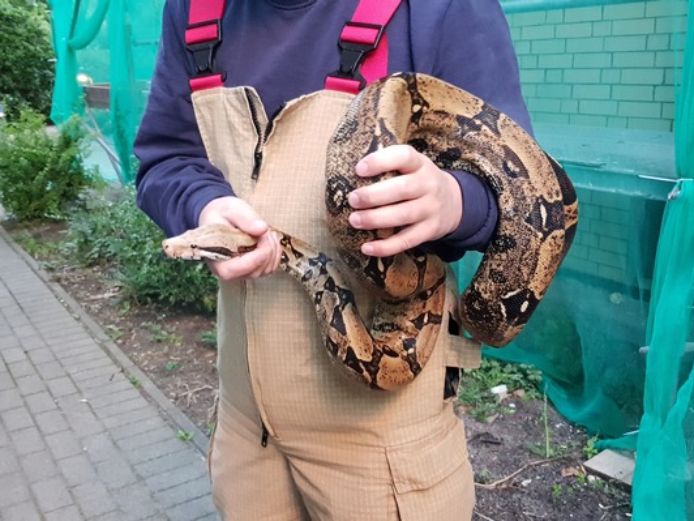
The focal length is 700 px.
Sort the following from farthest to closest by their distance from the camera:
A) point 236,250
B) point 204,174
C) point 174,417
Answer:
point 174,417
point 204,174
point 236,250

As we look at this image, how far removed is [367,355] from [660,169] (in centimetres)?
273

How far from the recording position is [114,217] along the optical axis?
30.3ft

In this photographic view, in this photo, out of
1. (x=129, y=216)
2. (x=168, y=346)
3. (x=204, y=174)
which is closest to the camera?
(x=204, y=174)

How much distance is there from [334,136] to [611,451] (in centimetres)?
357

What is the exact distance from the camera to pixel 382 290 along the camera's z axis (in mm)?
1666

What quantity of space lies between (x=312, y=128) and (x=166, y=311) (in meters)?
6.14

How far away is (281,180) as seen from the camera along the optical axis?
170 cm

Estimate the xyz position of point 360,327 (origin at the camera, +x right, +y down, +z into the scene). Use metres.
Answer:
(0.04, 0.17, 1.78)

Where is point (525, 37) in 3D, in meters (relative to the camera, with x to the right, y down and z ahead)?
(1.20, -1.50, 4.66)

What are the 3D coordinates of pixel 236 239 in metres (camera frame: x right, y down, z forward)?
(-0.25, -0.05, 1.56)

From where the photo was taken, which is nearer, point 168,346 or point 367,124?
point 367,124

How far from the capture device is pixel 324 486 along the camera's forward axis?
1.75 meters

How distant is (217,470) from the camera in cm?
201

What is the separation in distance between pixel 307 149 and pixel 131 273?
6.32m

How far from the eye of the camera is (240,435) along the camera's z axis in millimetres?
1920

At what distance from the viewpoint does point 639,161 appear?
3.87m

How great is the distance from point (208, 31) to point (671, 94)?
9.84ft

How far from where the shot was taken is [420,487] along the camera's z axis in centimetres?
170

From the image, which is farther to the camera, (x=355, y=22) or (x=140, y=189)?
(x=140, y=189)

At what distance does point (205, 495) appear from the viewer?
441 centimetres

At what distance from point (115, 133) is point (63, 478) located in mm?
5886

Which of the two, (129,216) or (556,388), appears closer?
(556,388)
